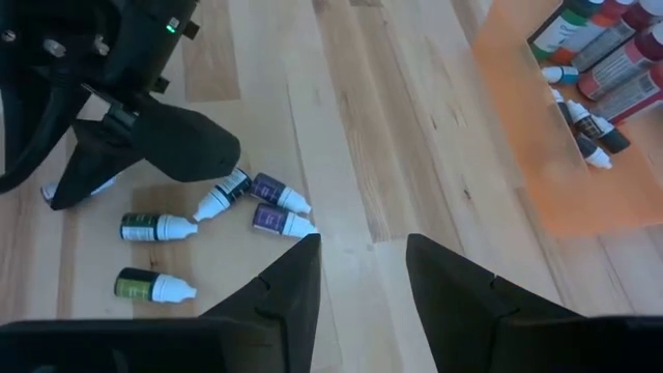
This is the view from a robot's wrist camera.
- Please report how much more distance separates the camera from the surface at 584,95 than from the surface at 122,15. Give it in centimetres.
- 22.3 centimeters
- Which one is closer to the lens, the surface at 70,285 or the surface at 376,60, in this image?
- the surface at 70,285
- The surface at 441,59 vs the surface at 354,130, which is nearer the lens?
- the surface at 354,130
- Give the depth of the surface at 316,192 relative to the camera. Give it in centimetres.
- 28.1 centimeters
